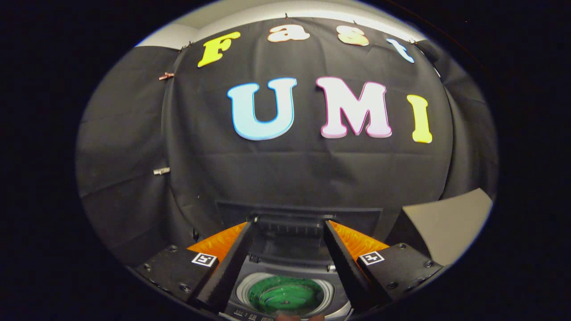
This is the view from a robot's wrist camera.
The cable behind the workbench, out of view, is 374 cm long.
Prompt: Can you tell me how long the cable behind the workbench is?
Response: 374 cm

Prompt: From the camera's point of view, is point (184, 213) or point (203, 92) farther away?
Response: Looks like point (184, 213).

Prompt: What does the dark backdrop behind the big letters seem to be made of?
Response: Black fabric

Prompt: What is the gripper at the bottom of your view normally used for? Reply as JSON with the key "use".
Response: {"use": "grasping and holding objects"}

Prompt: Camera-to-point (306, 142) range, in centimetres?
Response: Maybe 60.5 centimetres.

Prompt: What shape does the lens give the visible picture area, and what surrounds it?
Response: The picture is a rounded fisheye view surrounded by black.

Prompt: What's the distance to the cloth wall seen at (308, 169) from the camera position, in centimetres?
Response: Maybe 62.9 centimetres.

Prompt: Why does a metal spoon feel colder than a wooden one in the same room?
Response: Metal conducts heat away from your hand faster than wood does.

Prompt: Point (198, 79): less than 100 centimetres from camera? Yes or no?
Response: yes

